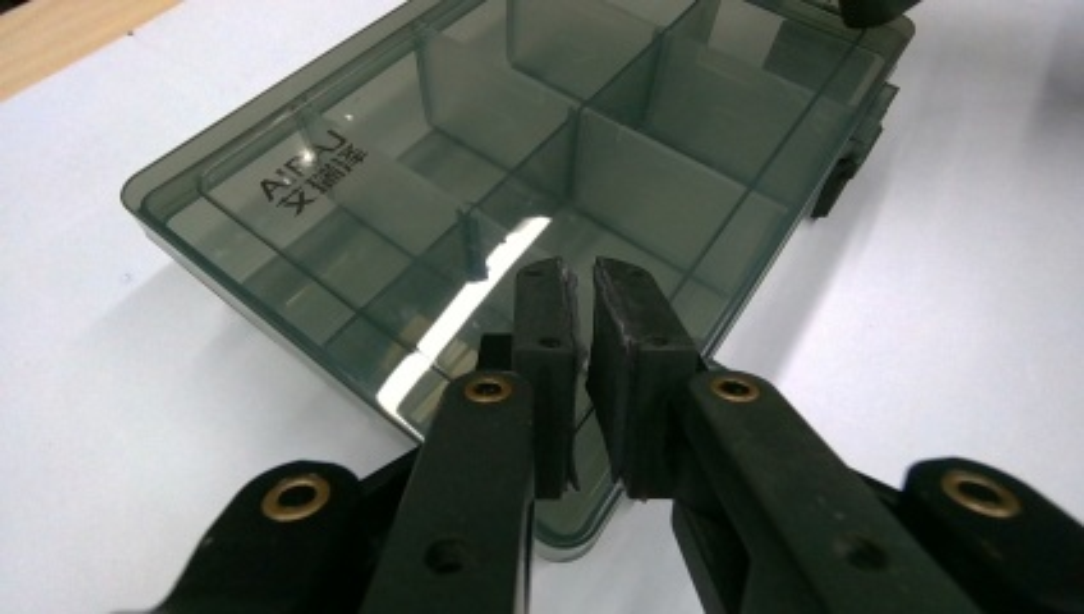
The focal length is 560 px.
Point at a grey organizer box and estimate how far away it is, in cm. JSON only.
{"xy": [510, 134], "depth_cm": 18.1}
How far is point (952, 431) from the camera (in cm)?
15.4
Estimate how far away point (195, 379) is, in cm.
15.4
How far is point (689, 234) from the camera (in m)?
0.17
